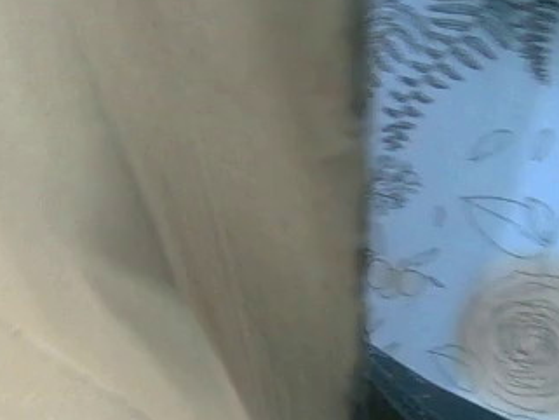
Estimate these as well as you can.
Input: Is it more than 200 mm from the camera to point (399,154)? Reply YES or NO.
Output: YES
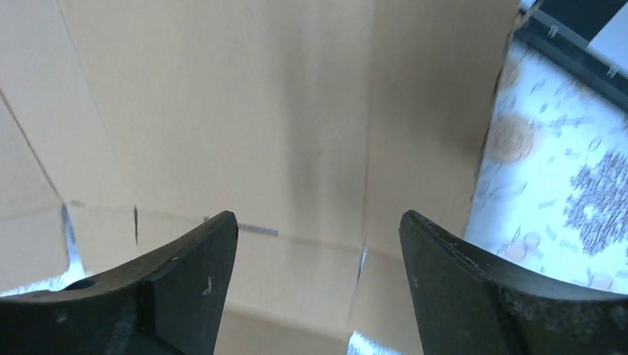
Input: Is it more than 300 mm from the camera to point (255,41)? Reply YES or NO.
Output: NO
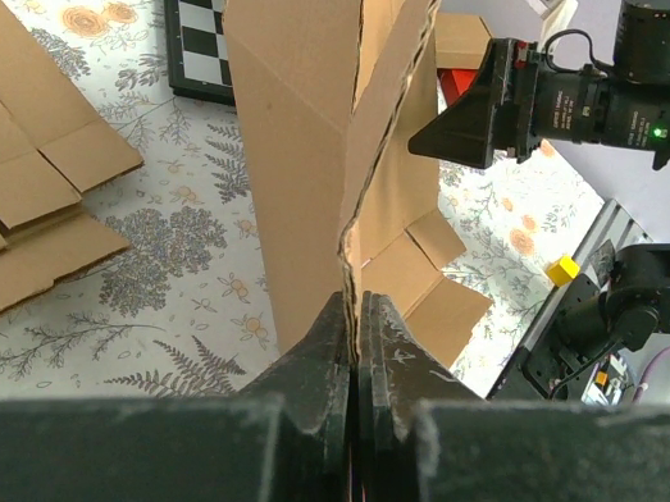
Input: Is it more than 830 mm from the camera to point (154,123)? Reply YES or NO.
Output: NO
